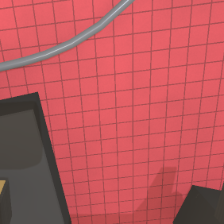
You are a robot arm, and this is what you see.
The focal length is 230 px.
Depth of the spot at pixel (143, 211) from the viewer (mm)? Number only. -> 189
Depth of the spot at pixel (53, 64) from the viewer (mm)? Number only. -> 136
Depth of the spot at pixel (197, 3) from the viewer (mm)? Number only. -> 145
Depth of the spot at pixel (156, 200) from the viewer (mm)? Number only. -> 188
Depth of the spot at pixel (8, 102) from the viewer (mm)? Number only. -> 125
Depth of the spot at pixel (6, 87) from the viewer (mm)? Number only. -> 133
